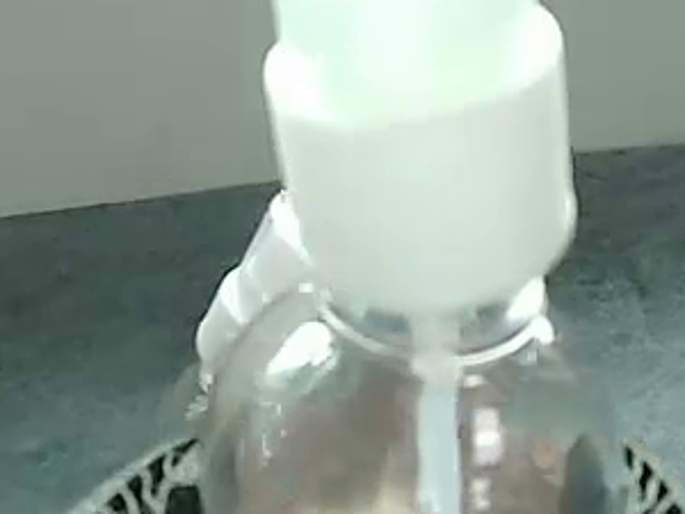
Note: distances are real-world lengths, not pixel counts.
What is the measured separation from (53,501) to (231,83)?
191mm

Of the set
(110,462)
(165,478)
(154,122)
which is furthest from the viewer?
(154,122)

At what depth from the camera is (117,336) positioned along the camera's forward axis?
1.275 ft

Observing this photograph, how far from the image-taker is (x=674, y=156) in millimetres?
510

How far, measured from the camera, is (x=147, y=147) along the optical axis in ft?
1.462

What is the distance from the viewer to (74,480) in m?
0.335

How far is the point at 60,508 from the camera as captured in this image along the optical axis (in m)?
0.327

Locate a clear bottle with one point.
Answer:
(412, 510)

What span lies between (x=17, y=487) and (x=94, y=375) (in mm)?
52

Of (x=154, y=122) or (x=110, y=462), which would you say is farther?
(x=154, y=122)

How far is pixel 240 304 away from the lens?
0.210 m

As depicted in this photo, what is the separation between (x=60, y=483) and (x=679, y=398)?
0.723 feet

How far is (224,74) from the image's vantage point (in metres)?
0.434

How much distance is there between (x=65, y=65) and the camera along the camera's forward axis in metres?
0.413

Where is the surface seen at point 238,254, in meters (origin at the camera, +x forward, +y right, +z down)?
(0.430, -0.043, -0.001)

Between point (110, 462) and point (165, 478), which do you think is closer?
point (165, 478)

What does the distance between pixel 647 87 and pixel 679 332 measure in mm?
146

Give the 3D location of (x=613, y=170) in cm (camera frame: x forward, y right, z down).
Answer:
(49.7, 13.2, -4.2)
